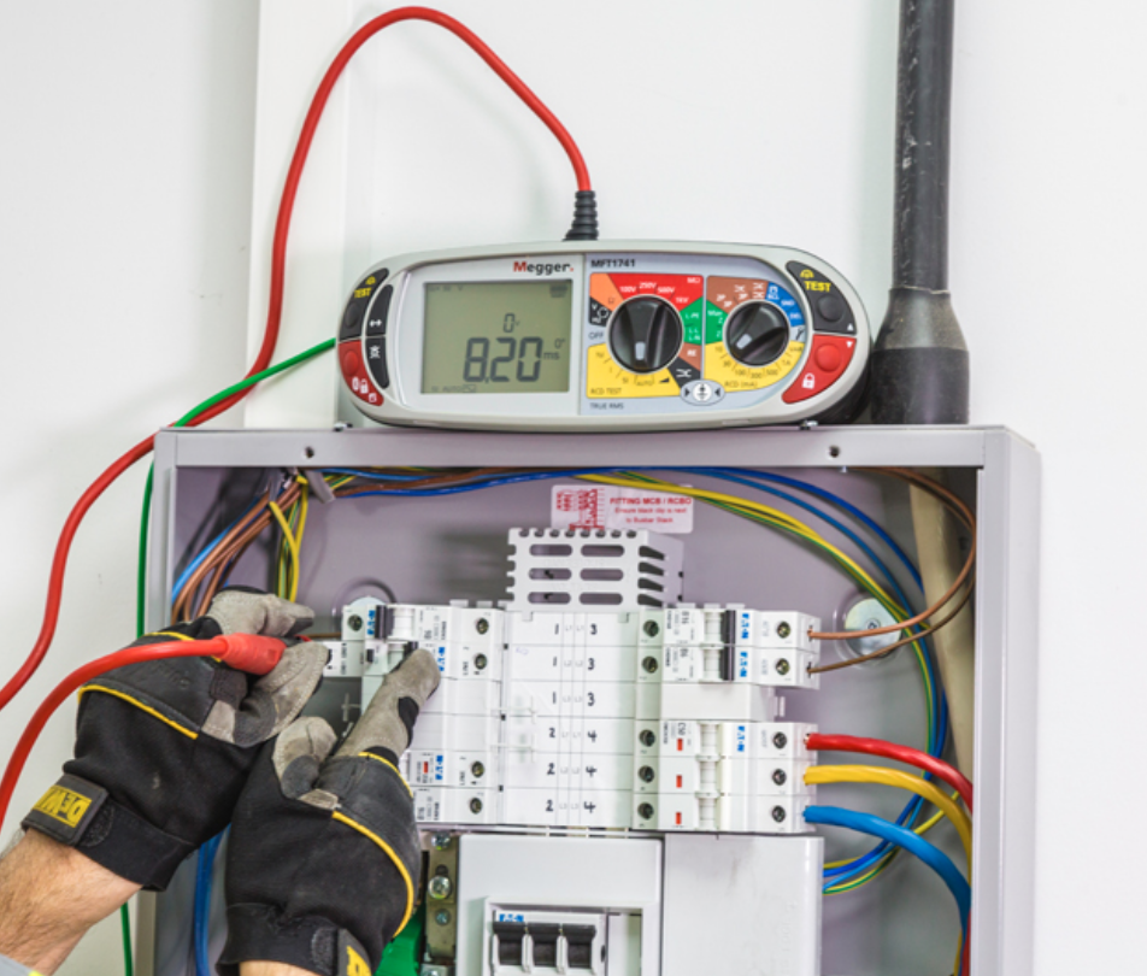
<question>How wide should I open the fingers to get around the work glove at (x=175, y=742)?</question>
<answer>99 mm, roughly.</answer>
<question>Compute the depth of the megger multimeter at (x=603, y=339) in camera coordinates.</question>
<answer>Depth: 1066 mm.</answer>
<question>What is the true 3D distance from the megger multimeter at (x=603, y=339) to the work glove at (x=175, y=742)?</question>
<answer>Best guess: 323 mm.</answer>
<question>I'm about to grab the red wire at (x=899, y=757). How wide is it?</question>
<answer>8 mm wide.</answer>
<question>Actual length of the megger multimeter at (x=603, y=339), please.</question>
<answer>I make the megger multimeter at (x=603, y=339) about 295 mm.</answer>
